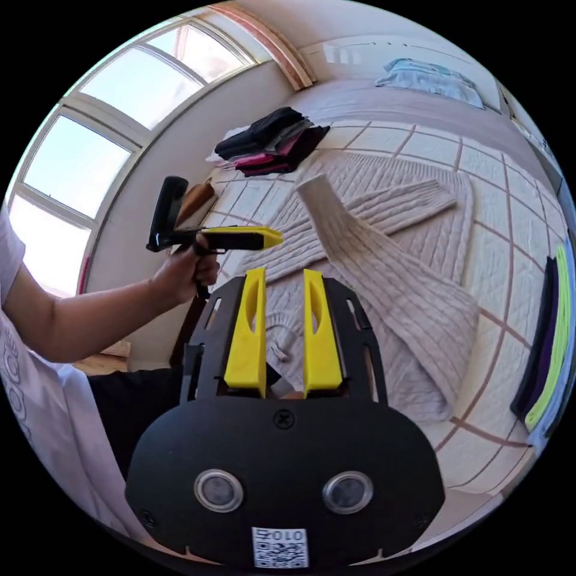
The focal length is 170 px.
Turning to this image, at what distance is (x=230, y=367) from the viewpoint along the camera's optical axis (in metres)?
0.065

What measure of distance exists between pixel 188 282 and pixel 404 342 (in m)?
0.368

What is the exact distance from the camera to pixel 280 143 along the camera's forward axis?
1.336 feet

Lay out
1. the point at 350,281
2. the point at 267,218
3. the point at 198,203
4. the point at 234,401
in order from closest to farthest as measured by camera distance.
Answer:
1. the point at 234,401
2. the point at 350,281
3. the point at 267,218
4. the point at 198,203

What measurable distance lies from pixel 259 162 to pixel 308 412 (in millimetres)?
683

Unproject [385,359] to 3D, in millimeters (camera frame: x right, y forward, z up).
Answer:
(166, 244, -109)

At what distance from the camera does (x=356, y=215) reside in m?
0.314

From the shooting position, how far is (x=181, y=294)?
0.243 metres

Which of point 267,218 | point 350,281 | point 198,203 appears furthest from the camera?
point 198,203

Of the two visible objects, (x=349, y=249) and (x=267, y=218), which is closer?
(x=349, y=249)

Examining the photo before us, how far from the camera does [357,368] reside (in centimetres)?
6.4

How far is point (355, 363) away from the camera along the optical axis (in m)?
0.066

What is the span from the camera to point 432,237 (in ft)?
0.781

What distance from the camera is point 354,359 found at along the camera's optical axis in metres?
0.067

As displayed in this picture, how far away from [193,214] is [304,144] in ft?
1.814

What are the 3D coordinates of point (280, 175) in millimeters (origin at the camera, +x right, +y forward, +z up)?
(-24, 503, 418)

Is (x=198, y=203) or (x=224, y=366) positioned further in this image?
(x=198, y=203)

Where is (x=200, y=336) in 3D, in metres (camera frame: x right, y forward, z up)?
(-0.043, 0.075, -0.021)

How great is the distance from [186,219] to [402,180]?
2.689 ft

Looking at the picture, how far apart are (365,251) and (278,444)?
1.073 ft

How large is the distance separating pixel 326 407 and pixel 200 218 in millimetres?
853

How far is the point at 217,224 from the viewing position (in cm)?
60.9
